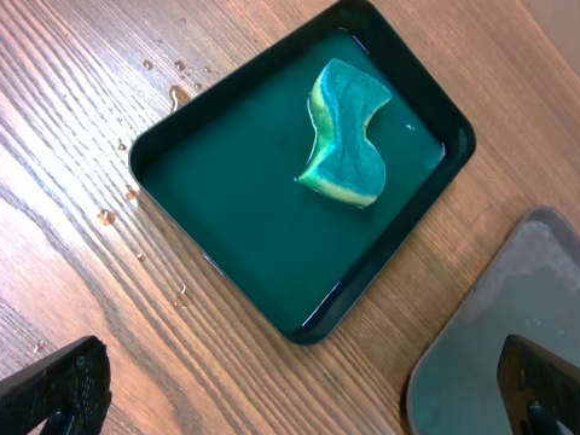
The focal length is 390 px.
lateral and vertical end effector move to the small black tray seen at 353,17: right: 4.5 centimetres and up: 8.1 centimetres
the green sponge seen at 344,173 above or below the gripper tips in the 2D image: above
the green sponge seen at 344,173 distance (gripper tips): 23.5 centimetres
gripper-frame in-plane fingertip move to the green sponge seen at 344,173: right: 3.2 centimetres and down: 3.5 centimetres
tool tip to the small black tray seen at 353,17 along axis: 33.7 centimetres
